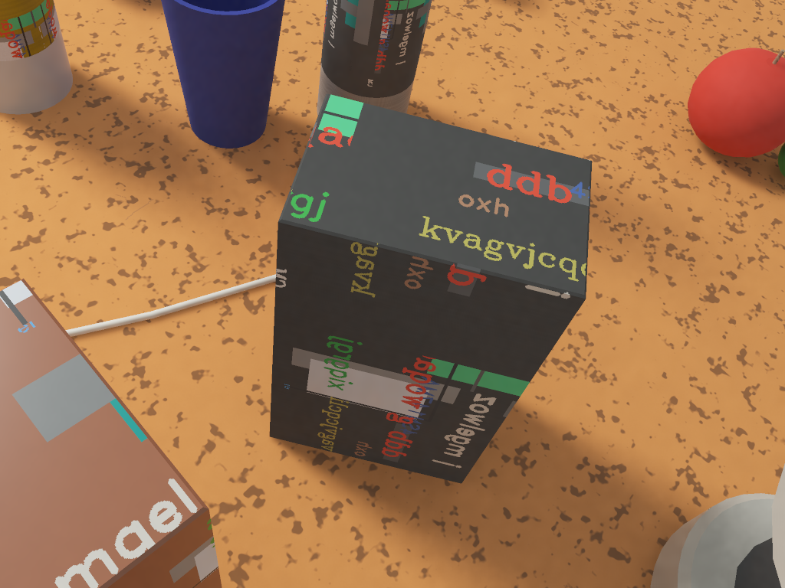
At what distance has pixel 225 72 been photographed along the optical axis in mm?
403

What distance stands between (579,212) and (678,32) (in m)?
0.449

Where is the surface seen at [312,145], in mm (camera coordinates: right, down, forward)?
(-26, -49, 241)

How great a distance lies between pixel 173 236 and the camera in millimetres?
416

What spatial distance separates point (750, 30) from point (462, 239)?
534mm

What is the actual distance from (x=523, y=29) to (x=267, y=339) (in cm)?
34.6

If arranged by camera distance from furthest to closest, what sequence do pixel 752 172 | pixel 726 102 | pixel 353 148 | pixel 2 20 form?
1. pixel 752 172
2. pixel 726 102
3. pixel 2 20
4. pixel 353 148

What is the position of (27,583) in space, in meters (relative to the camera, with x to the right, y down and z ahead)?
(-0.066, 0.052, 0.133)

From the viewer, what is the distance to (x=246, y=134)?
45.4 centimetres

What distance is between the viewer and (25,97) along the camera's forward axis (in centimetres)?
44.1

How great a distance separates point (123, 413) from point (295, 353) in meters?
0.134

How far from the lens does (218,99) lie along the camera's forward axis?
16.59 inches

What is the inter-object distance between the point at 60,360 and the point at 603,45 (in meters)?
0.532

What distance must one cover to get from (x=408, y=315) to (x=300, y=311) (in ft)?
0.131

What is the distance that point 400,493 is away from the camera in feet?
1.157

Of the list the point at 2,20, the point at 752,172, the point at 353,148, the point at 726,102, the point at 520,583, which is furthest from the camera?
the point at 752,172

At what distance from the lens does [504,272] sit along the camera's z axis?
22.4 centimetres

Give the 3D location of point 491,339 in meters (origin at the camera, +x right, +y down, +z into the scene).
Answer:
(0.034, 0.016, 0.252)

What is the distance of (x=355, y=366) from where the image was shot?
0.935 ft

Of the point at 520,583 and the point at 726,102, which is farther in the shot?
the point at 726,102

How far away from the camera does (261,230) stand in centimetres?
42.8

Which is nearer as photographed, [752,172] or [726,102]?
[726,102]

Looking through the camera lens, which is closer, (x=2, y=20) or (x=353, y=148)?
(x=353, y=148)
